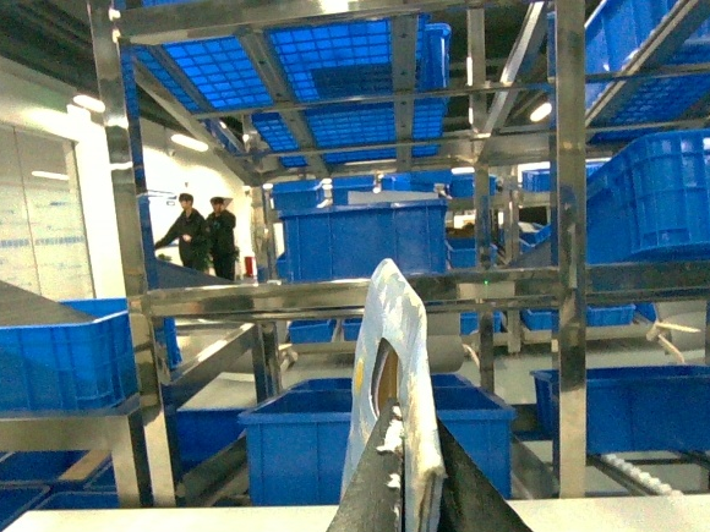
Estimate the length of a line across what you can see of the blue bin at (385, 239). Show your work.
Physical size ≈ 33.1 cm
Edge pixels: (285, 247), (444, 235)
Size in the image = √((444 − 285)² + (247 − 235)²) = 159 px
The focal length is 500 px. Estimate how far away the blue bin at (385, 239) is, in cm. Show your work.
Depth = focal length × physical size ÷ size in the image = 500 × 33.1 ÷ 159 = 104.1 cm
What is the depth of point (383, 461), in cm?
7.6
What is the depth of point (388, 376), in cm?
13.7
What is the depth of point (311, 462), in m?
0.86
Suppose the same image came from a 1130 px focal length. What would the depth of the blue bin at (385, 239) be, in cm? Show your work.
Depth = focal length × physical size ÷ size in the image = 1130 × 33.1 ÷ 159 = 235.2 cm
